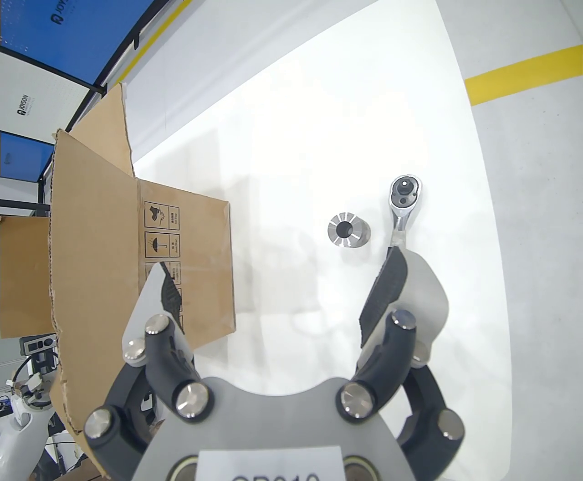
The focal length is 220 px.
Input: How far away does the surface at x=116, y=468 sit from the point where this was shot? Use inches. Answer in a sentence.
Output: The surface at x=116, y=468 has a depth from the camera of 2 inches.
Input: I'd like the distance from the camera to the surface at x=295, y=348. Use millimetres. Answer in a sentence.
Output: Looking through the camera, the surface at x=295, y=348 is about 326 millimetres away.
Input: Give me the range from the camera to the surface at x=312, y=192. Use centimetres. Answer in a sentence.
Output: From the viewpoint of this photo, the surface at x=312, y=192 is 32 centimetres away.
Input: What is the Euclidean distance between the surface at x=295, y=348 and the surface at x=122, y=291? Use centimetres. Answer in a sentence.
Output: From the surface at x=295, y=348 to the surface at x=122, y=291 it is 24 centimetres.
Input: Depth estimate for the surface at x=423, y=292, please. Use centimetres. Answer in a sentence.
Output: The surface at x=423, y=292 appears at a camera distance of 8 centimetres.
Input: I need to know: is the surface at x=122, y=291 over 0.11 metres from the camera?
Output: Yes
